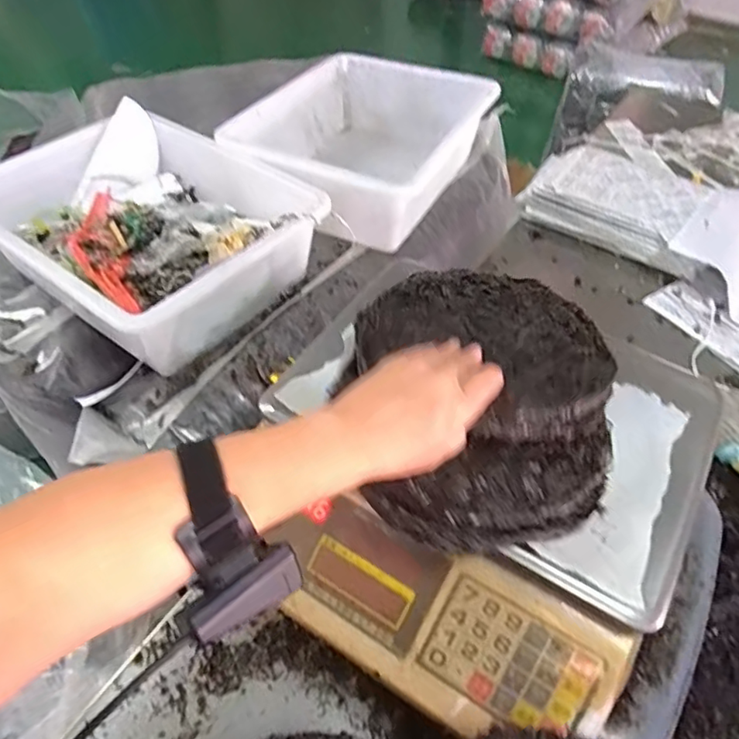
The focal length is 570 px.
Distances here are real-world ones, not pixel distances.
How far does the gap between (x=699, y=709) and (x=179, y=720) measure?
0.491m

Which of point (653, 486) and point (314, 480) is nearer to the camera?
point (314, 480)

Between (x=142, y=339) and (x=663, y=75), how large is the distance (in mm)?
1603

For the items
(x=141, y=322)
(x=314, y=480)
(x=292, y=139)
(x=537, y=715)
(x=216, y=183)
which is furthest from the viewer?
(x=292, y=139)

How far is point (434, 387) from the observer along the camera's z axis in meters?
0.353

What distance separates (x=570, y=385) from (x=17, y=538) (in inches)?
13.43

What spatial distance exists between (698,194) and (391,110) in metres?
0.608

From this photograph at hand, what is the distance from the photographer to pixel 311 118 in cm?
86.1

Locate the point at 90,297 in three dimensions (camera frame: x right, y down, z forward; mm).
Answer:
(-258, -66, 529)

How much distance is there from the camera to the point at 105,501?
0.279 meters

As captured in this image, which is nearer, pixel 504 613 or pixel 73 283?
pixel 504 613

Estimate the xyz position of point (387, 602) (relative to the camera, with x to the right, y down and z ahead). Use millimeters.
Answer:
(14, 175, 431)

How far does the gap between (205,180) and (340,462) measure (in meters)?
0.568

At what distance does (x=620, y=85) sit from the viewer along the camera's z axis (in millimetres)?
1566

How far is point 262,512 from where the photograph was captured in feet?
1.029

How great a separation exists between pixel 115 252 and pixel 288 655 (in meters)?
0.489

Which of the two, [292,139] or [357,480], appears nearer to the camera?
[357,480]

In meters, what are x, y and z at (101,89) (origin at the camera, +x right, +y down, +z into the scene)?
(-0.703, -0.735, 1.508)

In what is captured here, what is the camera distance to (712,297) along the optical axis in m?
0.953

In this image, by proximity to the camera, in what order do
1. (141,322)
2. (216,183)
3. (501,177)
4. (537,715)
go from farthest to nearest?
(501,177)
(216,183)
(141,322)
(537,715)

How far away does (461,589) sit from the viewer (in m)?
0.413

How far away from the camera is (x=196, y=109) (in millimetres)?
1546

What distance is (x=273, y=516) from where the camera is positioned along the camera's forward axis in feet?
1.049
